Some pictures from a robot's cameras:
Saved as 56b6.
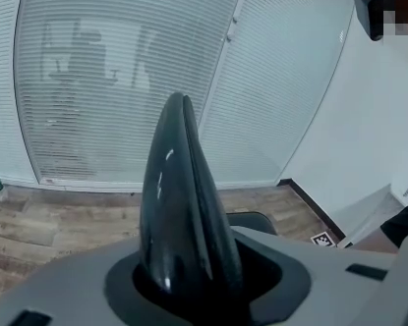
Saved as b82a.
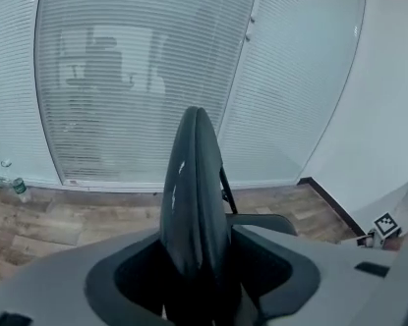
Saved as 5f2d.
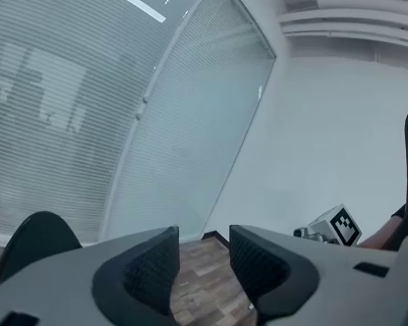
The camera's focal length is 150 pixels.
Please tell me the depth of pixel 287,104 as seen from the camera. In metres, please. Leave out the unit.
1.56
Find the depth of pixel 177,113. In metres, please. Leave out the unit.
1.04
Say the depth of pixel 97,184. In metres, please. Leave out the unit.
0.86
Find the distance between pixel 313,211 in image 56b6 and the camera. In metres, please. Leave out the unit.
1.49
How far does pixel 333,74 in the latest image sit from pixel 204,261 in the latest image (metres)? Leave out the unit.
2.63
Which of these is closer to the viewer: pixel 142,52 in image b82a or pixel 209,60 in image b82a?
pixel 142,52 in image b82a
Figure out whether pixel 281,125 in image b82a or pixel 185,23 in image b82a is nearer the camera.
pixel 185,23 in image b82a
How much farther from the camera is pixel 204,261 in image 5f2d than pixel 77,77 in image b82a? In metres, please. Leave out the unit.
0.88
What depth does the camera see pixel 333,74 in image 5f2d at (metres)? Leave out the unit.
1.27
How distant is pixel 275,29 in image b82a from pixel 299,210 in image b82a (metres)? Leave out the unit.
1.51
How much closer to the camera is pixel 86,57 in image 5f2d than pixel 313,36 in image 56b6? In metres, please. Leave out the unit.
0.20
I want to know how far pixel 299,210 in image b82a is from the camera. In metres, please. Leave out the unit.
1.29
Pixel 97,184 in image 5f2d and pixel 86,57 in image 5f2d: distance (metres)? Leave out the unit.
0.77
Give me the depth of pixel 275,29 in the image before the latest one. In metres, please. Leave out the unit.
0.65
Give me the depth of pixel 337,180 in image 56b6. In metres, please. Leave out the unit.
1.24
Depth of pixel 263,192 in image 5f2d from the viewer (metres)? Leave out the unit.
1.63
